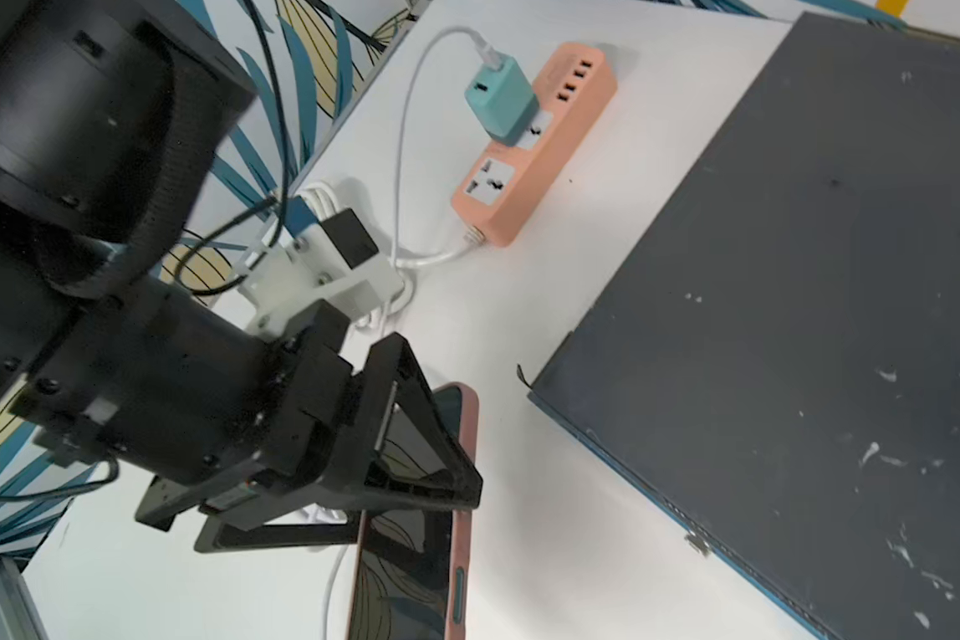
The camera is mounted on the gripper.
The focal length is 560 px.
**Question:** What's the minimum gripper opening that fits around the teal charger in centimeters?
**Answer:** 4.6

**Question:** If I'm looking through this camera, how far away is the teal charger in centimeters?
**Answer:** 40.1

